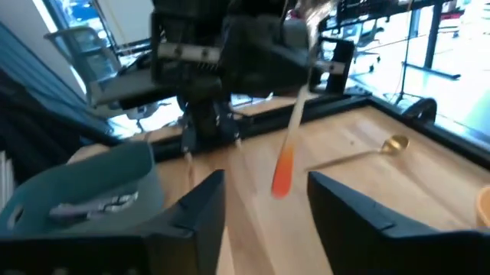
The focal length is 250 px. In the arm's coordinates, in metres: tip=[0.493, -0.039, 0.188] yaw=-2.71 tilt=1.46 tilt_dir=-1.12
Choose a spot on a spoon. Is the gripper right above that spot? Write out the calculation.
Spoon: pixel (395, 144)
Going straight down, the gripper lands: below the picture
Error right in the picture ≈ 0.206 m
Error up in the picture ≈ 0.273 m
Picture right, in the arm's axes = (cos(yaw), sin(yaw)) = (cos(-2.71), sin(-2.71)) = (-0.908, -0.418)
Picture up, in the arm's axes = (-sin(yaw), cos(yaw)) = (0.418, -0.908)
Move = error right × picture right + error up × picture up = 0.206 × (-0.908, -0.418) + 0.273 × (0.418, -0.908) = (-0.073, -0.334) m
New position = tip + move = (0.493, -0.039) + (-0.073, -0.334) = (0.420, -0.373) m
Distance to move = √((-0.073)² + (-0.334)²) = 0.342 m
Lined up (within 0.02 m)? 0.342 ≥ 0.02, so no
